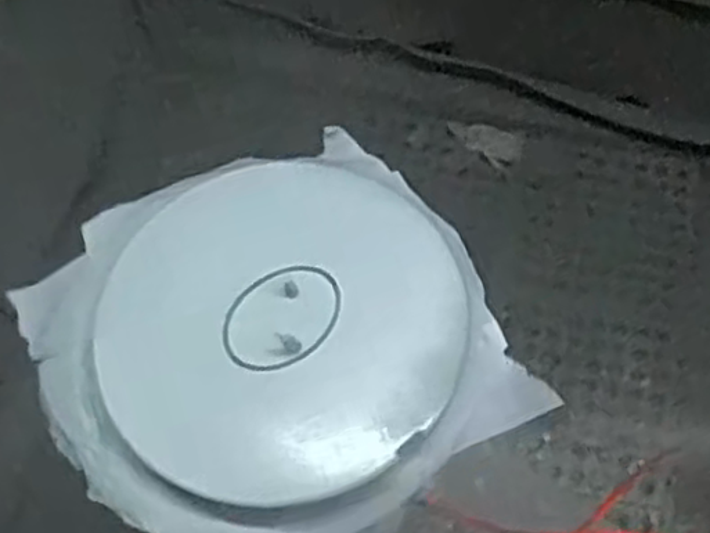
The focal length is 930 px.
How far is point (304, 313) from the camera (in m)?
0.437
